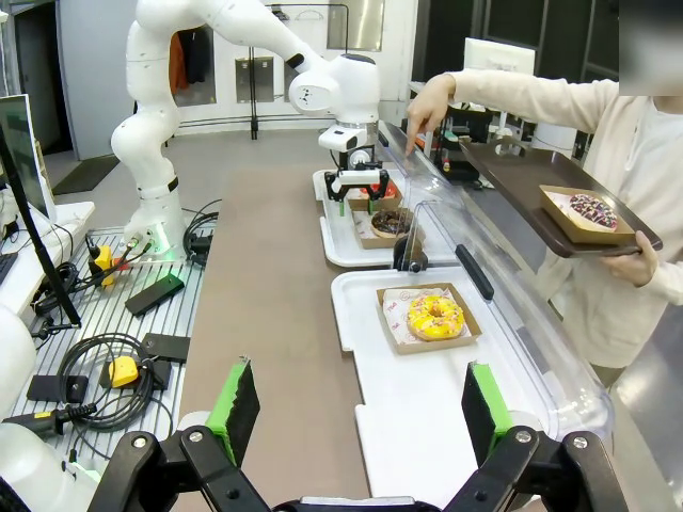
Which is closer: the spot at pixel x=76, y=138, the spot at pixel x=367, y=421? spot at pixel x=367, y=421
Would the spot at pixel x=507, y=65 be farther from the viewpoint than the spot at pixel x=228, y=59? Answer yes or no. no
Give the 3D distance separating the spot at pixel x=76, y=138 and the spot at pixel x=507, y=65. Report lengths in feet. 14.4
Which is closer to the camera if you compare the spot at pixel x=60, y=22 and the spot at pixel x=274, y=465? spot at pixel x=274, y=465
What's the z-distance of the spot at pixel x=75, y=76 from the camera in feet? 10.1
